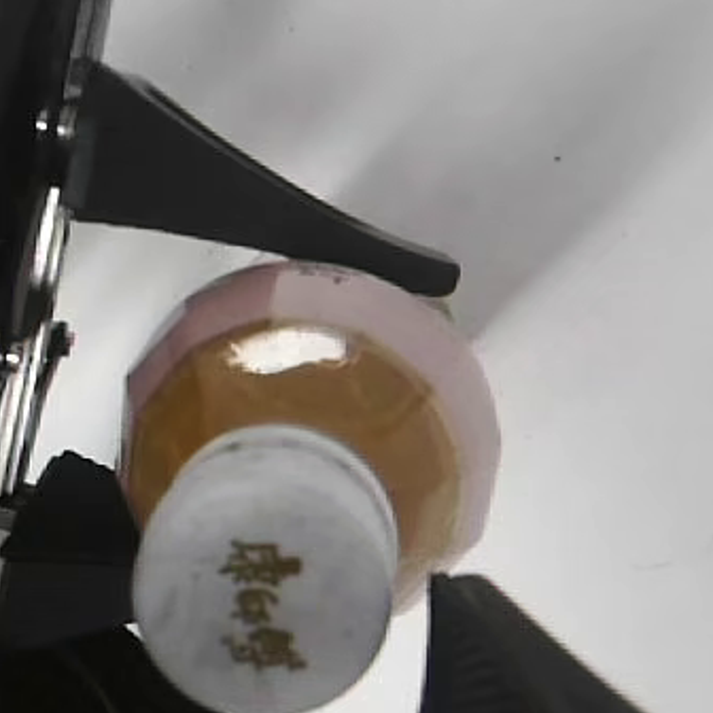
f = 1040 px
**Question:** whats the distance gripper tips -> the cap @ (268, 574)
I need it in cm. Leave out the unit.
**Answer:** 2

